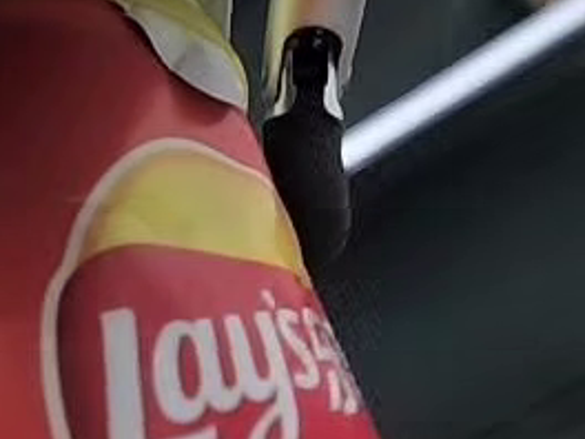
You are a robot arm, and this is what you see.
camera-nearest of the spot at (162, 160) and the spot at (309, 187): spot at (162, 160)
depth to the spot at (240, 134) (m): 0.092
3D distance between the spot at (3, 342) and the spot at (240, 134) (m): 0.042
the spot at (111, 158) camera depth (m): 0.076
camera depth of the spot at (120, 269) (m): 0.073
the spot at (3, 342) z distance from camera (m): 0.066
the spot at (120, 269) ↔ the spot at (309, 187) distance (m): 0.057
